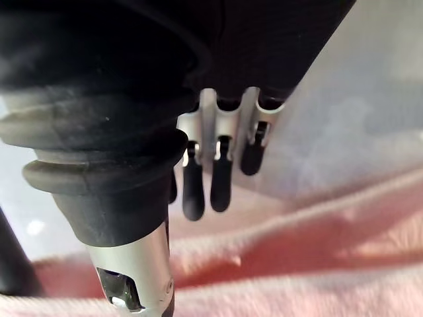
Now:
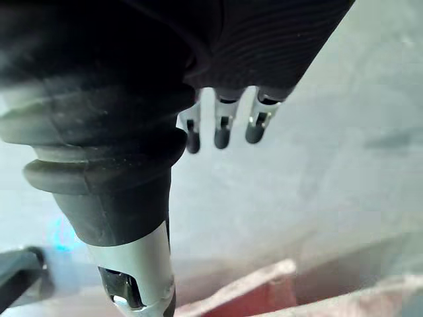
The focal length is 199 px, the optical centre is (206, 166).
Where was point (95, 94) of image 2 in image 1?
on the gripper
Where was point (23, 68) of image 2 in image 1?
on the gripper
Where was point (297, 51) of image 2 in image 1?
on the gripper
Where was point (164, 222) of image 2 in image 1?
on the gripper
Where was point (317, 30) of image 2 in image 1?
on the gripper
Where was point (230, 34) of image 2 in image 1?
on the gripper
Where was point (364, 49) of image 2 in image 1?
out of view
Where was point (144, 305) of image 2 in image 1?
on the gripper
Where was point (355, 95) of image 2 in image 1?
out of view
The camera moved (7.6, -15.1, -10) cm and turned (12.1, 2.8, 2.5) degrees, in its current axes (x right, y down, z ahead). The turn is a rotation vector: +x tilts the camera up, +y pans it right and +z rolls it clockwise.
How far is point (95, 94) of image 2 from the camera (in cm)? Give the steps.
Same point in image 1: it moves with the camera, so can't triangulate
Depth by eye ≈ 4.8 cm
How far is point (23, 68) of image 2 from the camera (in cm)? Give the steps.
Same point in image 1: it moves with the camera, so can't triangulate
Depth by eye ≈ 4.1 cm
